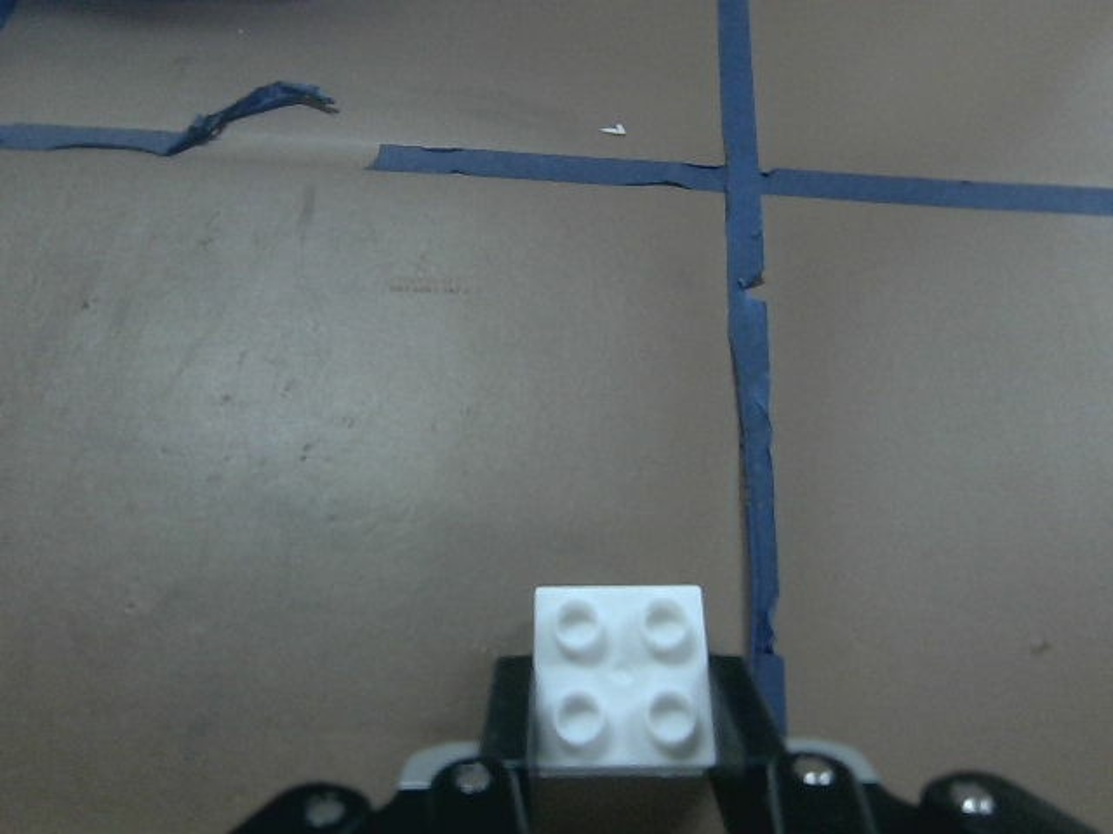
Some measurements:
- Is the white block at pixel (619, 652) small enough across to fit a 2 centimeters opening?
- nope
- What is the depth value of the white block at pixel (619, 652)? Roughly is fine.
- 0.15 meters
